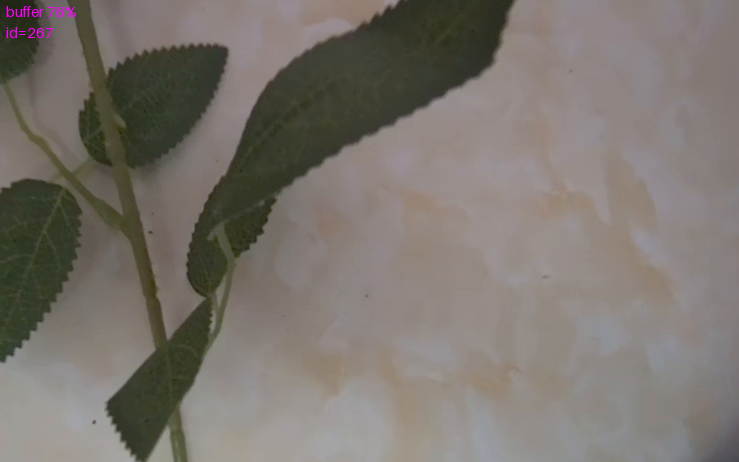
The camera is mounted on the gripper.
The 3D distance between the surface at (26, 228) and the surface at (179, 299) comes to 47 millimetres.
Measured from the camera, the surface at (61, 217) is 123 millimetres away.
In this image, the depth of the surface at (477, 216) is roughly 190 millimetres.
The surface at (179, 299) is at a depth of 149 millimetres.
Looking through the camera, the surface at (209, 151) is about 158 millimetres away.
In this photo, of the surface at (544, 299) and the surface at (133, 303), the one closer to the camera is the surface at (133, 303).
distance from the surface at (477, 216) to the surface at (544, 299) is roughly 34 millimetres
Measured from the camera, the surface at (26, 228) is 119 millimetres away.
